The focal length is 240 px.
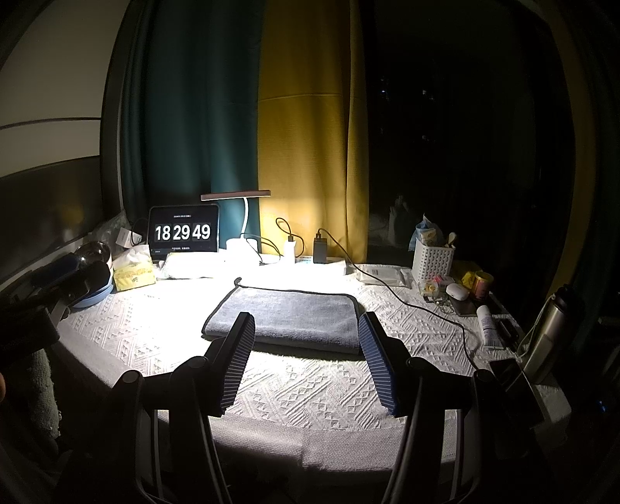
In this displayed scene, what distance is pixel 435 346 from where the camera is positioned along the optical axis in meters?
0.38

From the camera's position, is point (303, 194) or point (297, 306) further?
point (303, 194)

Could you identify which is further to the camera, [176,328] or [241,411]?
[176,328]

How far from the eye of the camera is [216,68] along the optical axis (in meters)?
0.52

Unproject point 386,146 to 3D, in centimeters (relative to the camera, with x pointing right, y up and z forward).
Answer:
(22.7, 30.7, 61.3)

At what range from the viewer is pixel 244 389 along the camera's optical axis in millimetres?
306

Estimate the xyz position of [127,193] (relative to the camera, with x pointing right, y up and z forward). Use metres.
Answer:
(-0.634, 0.209, 0.645)

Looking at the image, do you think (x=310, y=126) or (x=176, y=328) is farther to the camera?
(x=310, y=126)

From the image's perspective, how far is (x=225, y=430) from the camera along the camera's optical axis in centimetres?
23.2

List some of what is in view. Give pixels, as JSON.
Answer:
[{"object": "black cable", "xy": [440, 316]}]

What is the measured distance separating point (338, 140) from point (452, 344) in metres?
0.55

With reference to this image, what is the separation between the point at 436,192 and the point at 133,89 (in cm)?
106.6

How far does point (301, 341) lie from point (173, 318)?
0.911ft

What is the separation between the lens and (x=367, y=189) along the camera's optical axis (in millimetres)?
636

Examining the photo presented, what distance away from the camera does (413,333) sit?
0.43 m

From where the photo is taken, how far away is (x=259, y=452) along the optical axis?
0.21 m

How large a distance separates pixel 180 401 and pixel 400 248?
2.408 feet

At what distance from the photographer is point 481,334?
1.287ft
